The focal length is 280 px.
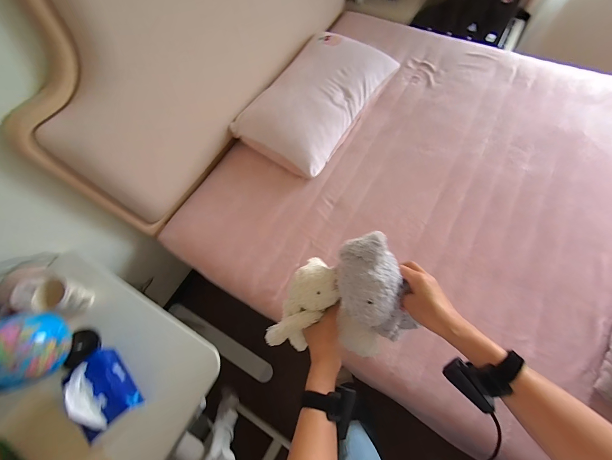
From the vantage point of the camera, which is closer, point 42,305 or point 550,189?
point 42,305

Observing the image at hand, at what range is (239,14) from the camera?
1216 millimetres

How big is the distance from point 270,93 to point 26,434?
1.209 metres

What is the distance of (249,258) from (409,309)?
62.6 cm

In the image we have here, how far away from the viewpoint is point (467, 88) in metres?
1.188

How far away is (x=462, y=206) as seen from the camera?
0.981 metres

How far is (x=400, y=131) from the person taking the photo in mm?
1122

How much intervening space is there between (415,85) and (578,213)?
0.790 metres

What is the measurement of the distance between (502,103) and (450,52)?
378 millimetres

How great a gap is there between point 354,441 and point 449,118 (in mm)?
1172

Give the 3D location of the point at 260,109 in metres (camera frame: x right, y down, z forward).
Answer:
(-0.173, -0.453, 1.041)

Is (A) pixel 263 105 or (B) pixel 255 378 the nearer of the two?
(A) pixel 263 105

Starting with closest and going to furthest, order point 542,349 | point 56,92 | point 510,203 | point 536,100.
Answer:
1. point 56,92
2. point 542,349
3. point 510,203
4. point 536,100

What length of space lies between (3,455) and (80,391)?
238 mm

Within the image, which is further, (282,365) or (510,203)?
(282,365)

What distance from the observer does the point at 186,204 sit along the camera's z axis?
108.2 centimetres

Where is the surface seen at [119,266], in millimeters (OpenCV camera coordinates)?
(-705, 138, 1042)

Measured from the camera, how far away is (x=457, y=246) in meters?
0.914

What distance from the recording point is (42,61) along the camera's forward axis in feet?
1.937

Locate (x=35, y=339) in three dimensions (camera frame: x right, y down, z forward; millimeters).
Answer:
(-534, 216, 546)

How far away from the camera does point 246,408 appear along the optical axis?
3.871 feet

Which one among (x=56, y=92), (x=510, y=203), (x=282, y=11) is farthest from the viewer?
(x=282, y=11)

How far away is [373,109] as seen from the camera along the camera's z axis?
45.96 inches
